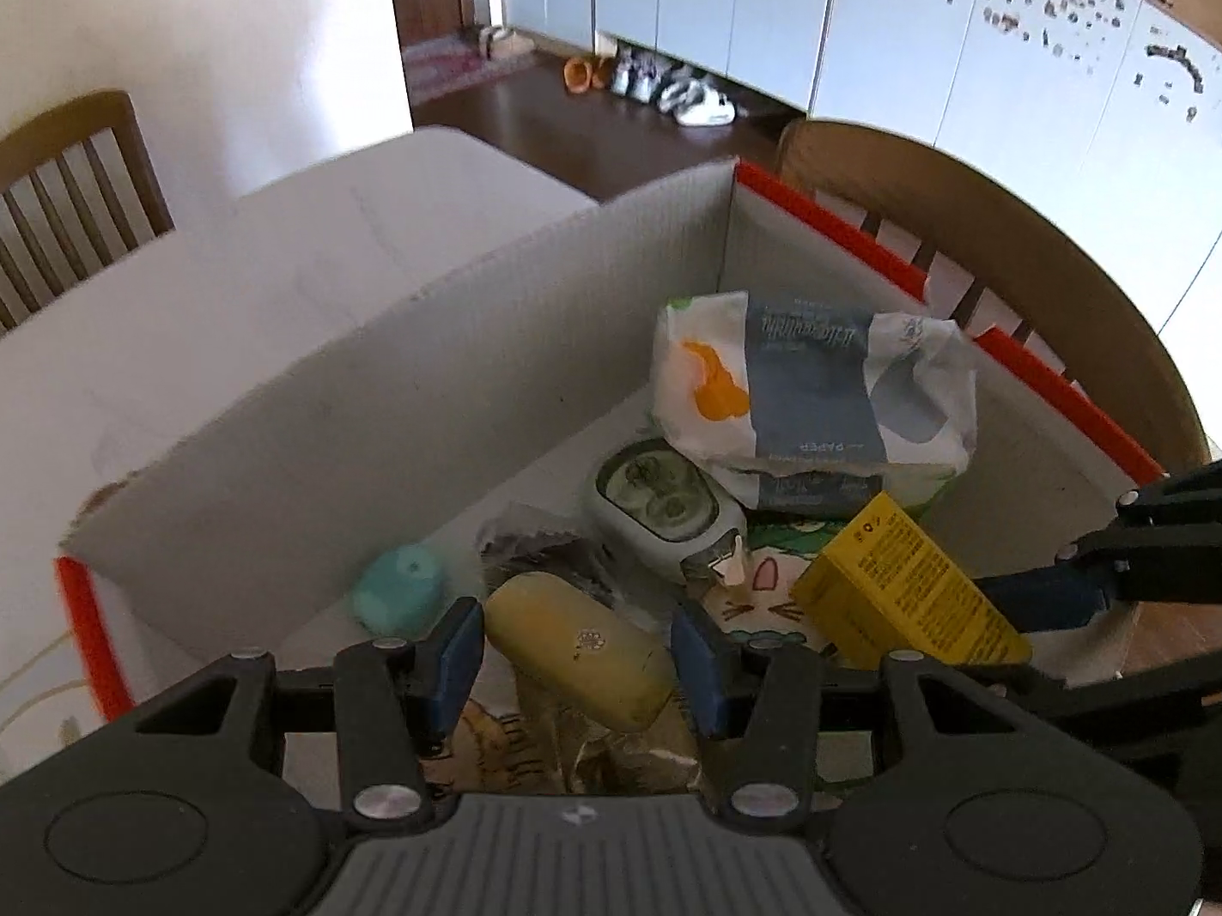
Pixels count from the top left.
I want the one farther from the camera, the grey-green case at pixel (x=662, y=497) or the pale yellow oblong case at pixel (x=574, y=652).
The grey-green case
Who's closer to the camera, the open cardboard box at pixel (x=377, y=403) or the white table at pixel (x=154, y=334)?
The open cardboard box
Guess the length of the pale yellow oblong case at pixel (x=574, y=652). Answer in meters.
Roughly 0.05 m
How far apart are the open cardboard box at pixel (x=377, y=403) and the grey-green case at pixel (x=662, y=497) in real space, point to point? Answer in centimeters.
Roughly 10 cm
